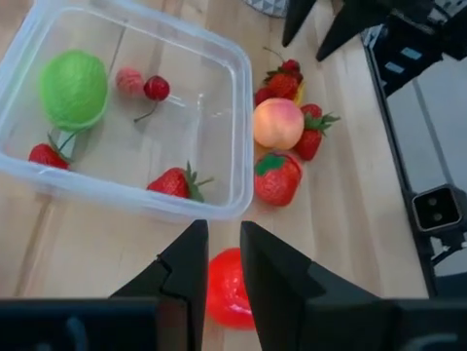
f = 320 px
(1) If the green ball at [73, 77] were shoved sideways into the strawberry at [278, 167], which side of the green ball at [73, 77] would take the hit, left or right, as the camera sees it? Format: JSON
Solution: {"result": "right"}
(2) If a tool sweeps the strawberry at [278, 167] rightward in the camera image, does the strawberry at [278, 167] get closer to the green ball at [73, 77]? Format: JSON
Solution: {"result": "no"}
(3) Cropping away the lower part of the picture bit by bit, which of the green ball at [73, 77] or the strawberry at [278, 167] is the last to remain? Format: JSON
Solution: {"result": "the green ball"}
